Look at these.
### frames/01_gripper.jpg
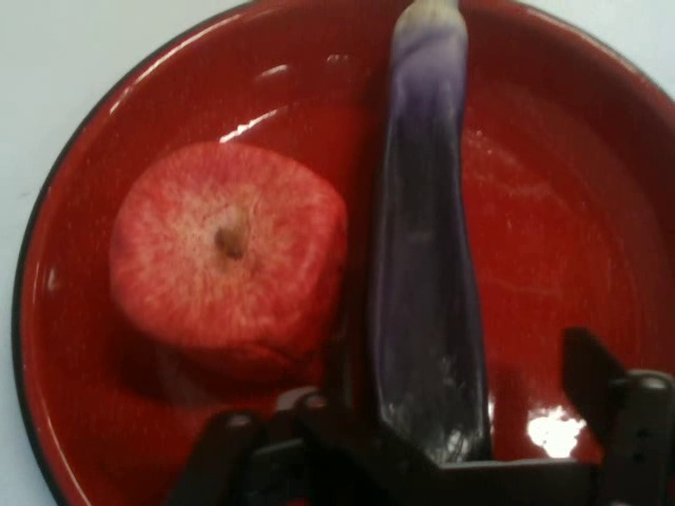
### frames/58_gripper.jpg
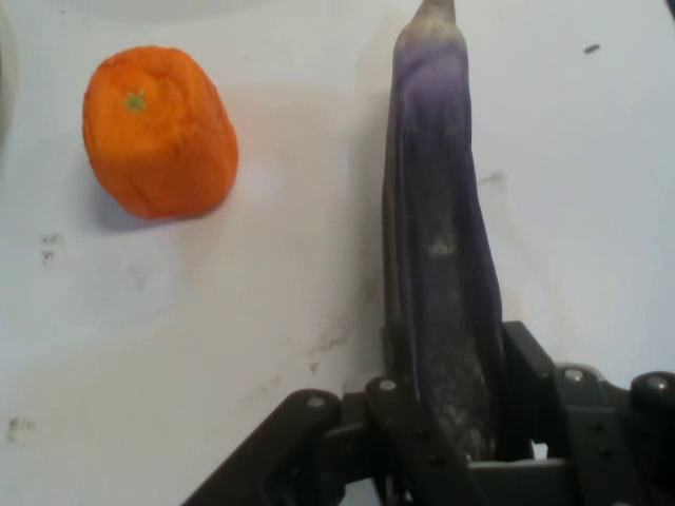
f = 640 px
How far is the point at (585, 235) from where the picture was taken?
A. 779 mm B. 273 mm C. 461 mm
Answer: B.
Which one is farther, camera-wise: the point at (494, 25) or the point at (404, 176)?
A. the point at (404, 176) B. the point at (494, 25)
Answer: B.
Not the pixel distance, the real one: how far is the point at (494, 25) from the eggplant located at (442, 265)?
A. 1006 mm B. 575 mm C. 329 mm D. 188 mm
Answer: D.
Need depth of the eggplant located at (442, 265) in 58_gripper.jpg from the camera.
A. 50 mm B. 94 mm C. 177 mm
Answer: C.
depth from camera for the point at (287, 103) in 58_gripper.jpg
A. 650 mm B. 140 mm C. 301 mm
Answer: C.
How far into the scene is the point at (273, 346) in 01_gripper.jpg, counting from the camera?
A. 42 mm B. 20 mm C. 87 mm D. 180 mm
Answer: D.
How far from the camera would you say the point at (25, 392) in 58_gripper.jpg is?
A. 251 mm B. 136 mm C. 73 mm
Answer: A.
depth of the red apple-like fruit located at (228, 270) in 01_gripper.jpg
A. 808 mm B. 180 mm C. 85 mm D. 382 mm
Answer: B.
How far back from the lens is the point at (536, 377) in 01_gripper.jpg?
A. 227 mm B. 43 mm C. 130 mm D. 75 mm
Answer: A.
